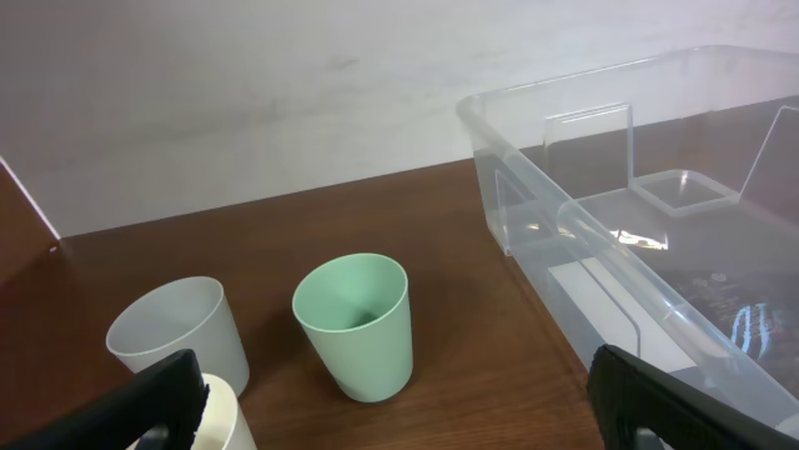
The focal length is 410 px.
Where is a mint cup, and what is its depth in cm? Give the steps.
Position in the image: (351, 306)
Edges: (330, 261), (404, 384)
Apparent size = sqrt((404 - 330)^2 + (384 - 261)^2) = 144 px
Physical size: about 10.1 cm
Depth = focal length * physical size / apparent size = 410 * 10.1 / 144 = 28.8 cm
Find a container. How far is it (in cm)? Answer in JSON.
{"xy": [637, 154], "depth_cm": 44.4}
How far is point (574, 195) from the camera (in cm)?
45.9
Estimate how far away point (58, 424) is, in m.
0.06
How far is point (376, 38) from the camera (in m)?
0.53
